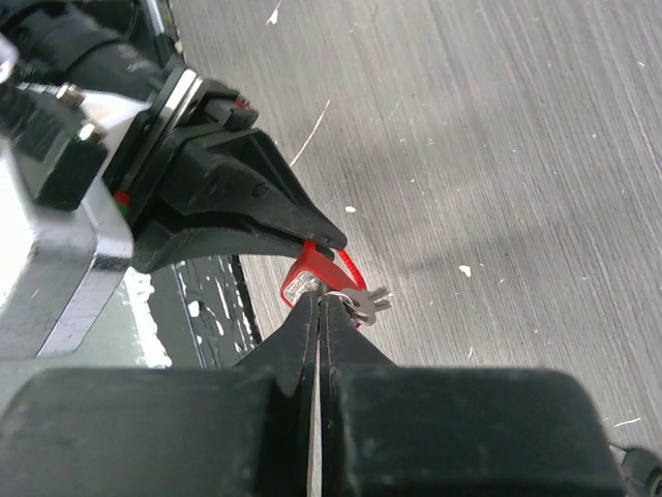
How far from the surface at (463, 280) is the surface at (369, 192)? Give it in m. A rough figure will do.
My estimate is 0.10 meters.
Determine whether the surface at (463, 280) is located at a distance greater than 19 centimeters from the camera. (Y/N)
Y
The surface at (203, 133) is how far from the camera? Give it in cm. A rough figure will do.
Maybe 15 centimeters.
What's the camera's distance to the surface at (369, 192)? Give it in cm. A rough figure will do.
Depth: 34 centimeters.
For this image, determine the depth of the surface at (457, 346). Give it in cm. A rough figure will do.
The camera is 32 centimeters from the surface at (457, 346).
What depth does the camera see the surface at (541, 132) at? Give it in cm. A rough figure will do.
30 centimeters, roughly.
